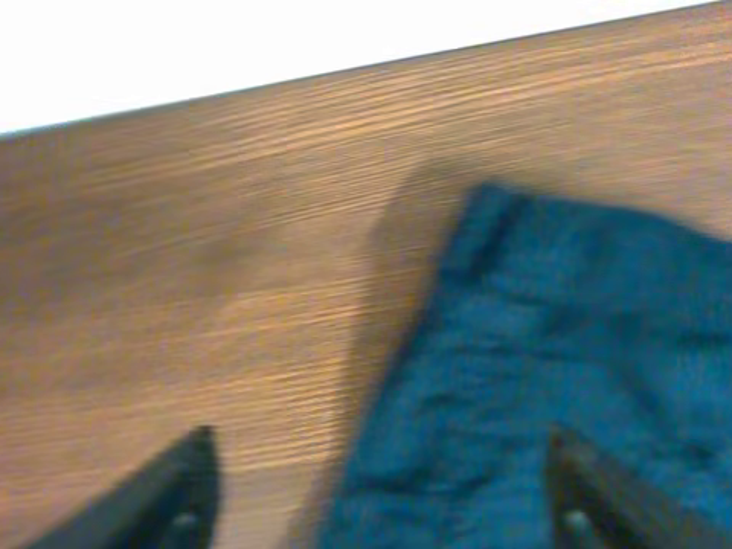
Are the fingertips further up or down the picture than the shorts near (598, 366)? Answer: Down
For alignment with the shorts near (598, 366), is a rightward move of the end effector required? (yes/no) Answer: Yes
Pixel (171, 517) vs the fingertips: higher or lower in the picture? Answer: Lower
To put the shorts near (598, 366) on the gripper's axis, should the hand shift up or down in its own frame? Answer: down
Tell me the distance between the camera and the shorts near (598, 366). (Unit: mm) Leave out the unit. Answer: 186
